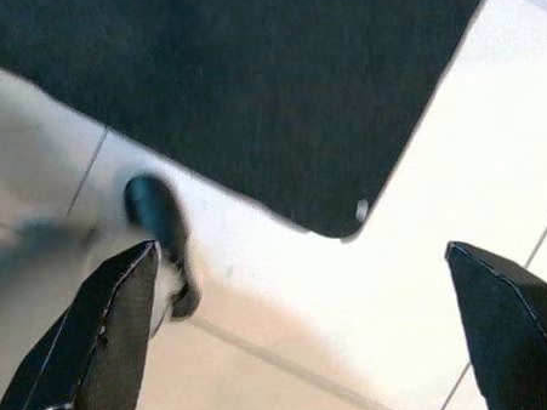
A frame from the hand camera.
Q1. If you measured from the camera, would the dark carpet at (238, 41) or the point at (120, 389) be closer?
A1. The point at (120, 389).

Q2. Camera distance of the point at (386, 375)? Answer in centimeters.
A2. 73.3 cm.

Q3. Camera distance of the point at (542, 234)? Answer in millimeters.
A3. 702 mm.

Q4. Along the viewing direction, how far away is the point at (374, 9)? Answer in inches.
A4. 25.3 in.

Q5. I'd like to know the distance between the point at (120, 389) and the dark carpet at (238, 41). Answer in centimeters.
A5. 60.2 cm.

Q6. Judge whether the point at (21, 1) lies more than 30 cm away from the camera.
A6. Yep.

